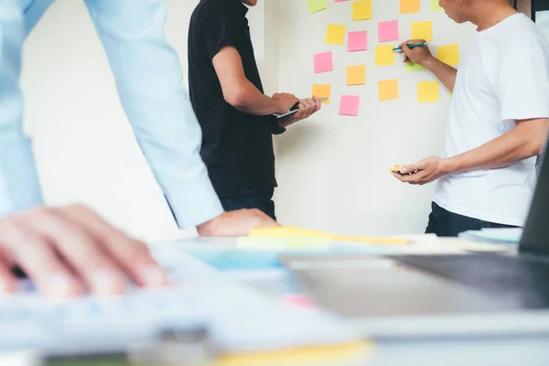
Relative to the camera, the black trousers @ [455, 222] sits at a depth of two hundred forty-three centimetres.
